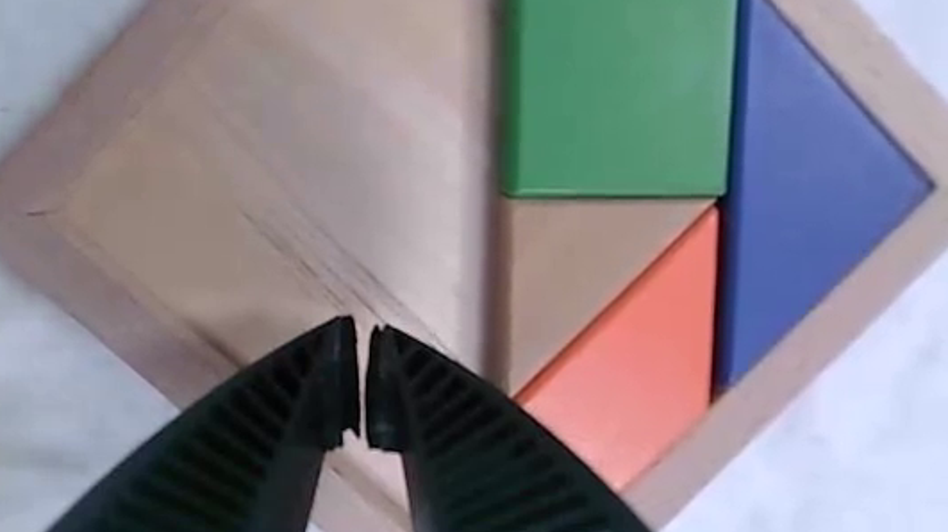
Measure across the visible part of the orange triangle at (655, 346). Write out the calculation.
Actual size ≈ 2.4 cm
Edges: (613, 302), (709, 403)
Size in the image = √((709 − 613)² + (403 − 302)²) = 139 px
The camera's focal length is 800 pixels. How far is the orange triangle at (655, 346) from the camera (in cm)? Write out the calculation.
Depth = focal length × actual size ÷ size in the image = 800 × 2.4 ÷ 139 = 13.8 cm
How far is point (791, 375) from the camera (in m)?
0.134
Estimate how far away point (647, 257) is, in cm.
13.0
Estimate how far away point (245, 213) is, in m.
0.131
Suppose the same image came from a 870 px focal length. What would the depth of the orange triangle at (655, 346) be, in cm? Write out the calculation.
Depth = focal length × actual size ÷ size in the image = 870 × 2.4 ÷ 139 = 15.0 cm
